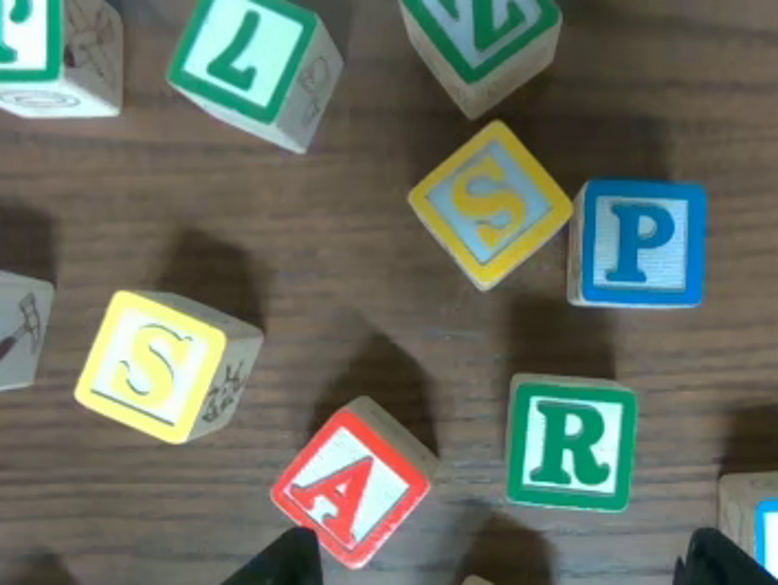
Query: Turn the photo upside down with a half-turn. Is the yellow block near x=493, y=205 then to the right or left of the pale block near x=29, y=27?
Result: Left
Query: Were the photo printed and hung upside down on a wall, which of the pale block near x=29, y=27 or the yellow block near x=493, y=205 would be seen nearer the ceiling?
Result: The yellow block
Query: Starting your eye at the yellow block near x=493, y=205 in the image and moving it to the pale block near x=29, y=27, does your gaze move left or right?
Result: Left
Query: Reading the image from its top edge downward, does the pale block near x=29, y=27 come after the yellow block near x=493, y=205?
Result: No
